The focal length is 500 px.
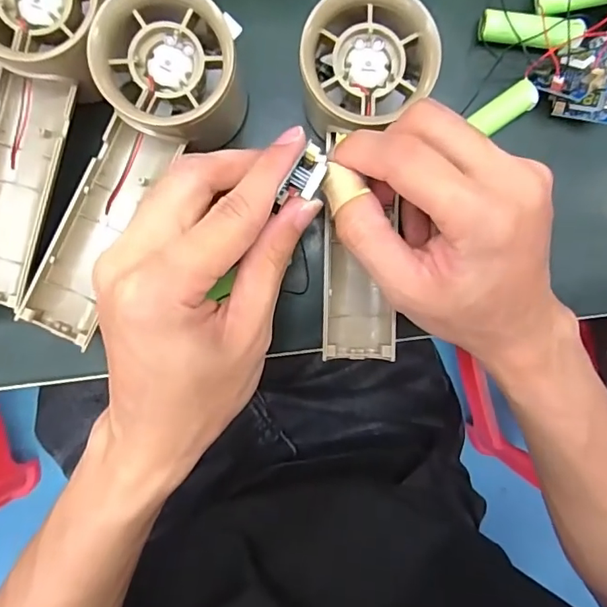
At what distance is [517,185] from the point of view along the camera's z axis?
0.174 metres

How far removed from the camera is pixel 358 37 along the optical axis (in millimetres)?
210

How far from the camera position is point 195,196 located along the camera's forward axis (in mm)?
184

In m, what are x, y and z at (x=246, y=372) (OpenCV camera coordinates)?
(-0.021, 0.027, 0.197)

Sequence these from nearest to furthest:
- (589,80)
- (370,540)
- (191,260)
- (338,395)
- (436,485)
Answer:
(191,260), (589,80), (370,540), (436,485), (338,395)

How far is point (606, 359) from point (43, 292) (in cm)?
53.0

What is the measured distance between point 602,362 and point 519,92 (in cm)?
40.2

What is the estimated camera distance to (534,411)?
0.233 metres

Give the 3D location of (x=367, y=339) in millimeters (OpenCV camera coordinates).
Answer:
(31, 17, 237)

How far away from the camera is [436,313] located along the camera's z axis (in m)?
0.200

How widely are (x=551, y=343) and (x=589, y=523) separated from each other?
0.391ft

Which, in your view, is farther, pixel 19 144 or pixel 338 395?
pixel 338 395

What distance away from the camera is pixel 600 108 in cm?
23.8

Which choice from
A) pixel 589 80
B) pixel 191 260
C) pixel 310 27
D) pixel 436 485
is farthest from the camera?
pixel 436 485

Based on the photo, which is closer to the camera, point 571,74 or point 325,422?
point 571,74

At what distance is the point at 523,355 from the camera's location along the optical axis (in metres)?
0.221

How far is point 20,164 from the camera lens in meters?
0.236

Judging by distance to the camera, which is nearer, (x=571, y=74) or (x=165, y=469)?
(x=165, y=469)

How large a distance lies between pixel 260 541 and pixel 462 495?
17.9 cm

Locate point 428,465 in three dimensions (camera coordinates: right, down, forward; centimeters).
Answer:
(9.9, 12.7, 38.6)

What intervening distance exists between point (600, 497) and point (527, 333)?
111 millimetres

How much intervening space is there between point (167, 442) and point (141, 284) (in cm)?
6.9

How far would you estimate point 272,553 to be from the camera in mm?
343
